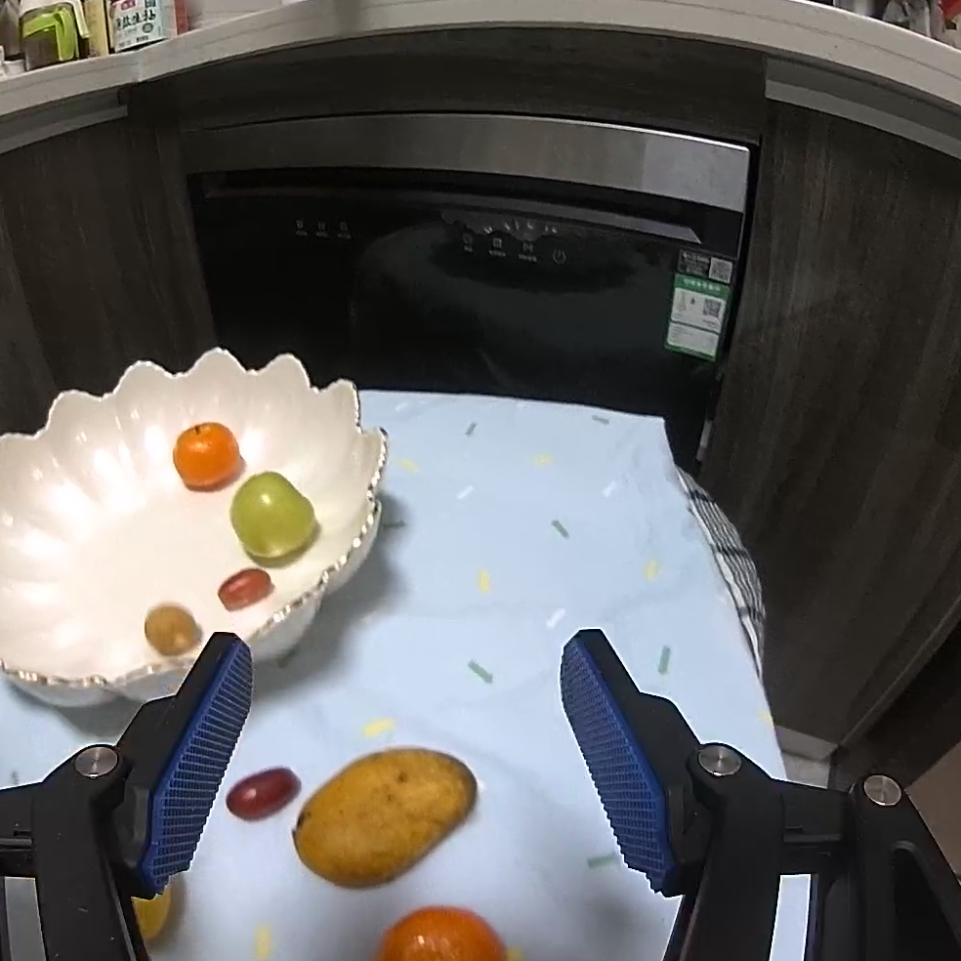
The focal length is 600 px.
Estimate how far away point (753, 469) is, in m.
0.462
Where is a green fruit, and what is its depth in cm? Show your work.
Pixel: (269, 512)
Opposite edges: (252, 476), (291, 554)
Size in the image = sqrt((291 - 252)^2 + (554 - 476)^2) = 87 px
Actual size: about 4.9 cm
Depth = focal length * actual size / size in the image = 600 * 4.9 / 87 = 33.8 cm
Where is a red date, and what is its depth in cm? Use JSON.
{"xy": [258, 794], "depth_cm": 22.7}
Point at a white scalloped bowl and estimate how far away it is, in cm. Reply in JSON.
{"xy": [79, 530], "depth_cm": 36.9}
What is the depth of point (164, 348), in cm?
72.4
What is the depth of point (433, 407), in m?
0.473
